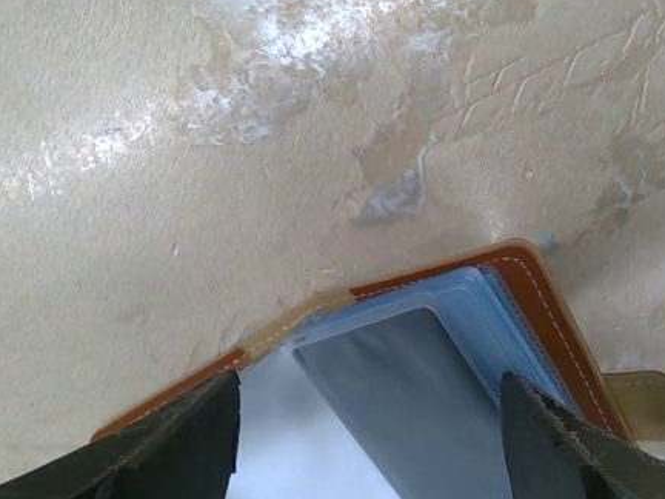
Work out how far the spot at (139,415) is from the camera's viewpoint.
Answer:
Estimated at 19.2 cm.
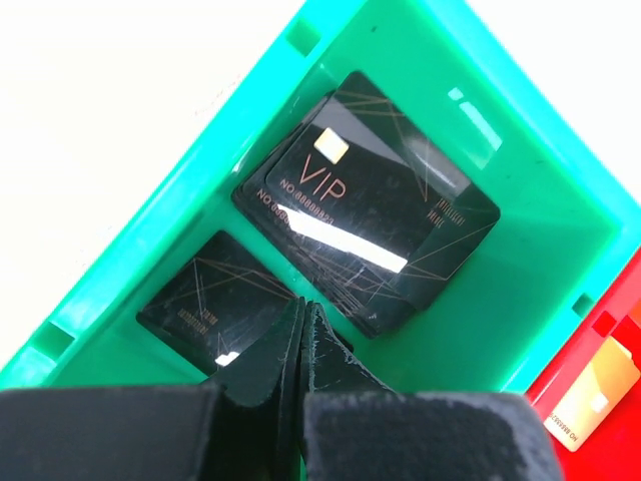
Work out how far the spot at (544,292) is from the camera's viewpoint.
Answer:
Estimated at 12.5 cm.
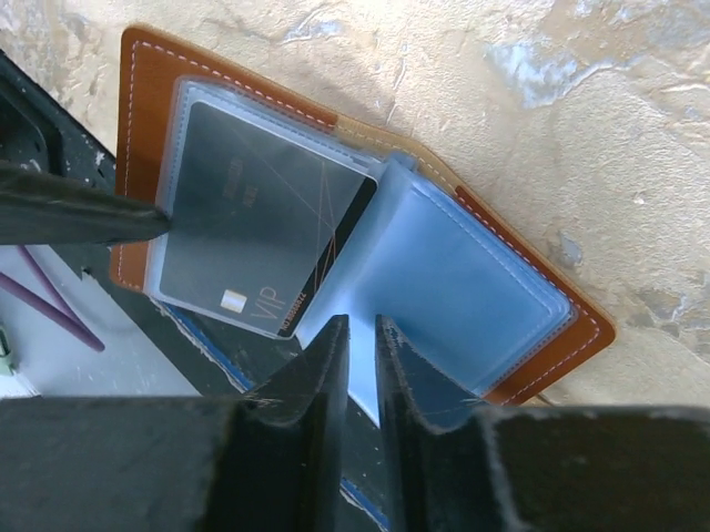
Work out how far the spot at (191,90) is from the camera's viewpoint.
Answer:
Estimated at 11.0 cm.
